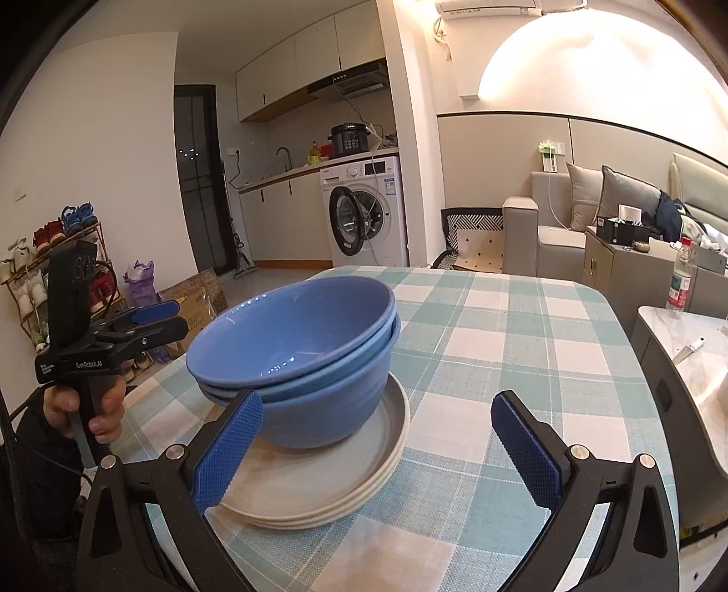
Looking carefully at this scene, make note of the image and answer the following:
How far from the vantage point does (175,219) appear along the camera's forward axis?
1.673 meters

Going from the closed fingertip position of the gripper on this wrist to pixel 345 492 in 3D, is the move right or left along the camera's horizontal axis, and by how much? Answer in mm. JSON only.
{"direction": "left", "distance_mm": 24}

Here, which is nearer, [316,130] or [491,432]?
[491,432]

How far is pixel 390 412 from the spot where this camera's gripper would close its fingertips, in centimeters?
12.9

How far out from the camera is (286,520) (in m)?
0.137

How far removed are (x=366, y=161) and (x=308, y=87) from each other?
51.00 inches

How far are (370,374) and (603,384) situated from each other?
294 mm

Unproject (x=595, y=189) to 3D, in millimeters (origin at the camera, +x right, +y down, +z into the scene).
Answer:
(1488, -833, 1293)

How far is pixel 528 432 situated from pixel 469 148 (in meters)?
2.447

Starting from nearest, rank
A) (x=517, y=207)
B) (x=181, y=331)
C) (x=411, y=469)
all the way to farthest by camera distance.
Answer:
(x=181, y=331) → (x=411, y=469) → (x=517, y=207)

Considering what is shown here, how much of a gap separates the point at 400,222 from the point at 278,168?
6.798 ft

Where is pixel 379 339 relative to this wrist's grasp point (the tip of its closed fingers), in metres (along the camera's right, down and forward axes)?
(0.001, -0.020, 0.042)

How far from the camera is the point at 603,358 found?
0.926 feet

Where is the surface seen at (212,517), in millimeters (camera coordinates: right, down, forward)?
(-145, 181, 161)

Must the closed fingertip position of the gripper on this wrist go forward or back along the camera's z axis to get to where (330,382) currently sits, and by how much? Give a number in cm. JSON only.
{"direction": "forward", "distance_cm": 2.6}

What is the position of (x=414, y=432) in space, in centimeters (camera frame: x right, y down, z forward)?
(3.8, 11.8, 25.3)

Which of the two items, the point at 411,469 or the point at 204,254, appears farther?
the point at 204,254

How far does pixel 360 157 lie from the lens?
1.903 metres

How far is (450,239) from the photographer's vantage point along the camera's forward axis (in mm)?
2374

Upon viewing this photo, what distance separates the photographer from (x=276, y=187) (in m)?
2.517

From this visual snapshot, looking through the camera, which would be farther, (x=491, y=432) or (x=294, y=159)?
(x=294, y=159)

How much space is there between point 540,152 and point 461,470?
2356 mm

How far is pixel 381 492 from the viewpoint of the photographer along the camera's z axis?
0.198 metres

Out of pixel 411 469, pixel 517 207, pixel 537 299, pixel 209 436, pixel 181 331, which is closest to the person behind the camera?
pixel 209 436

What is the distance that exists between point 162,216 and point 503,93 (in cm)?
290.4

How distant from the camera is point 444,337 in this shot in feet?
1.264

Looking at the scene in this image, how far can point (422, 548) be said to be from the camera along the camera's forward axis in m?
0.148
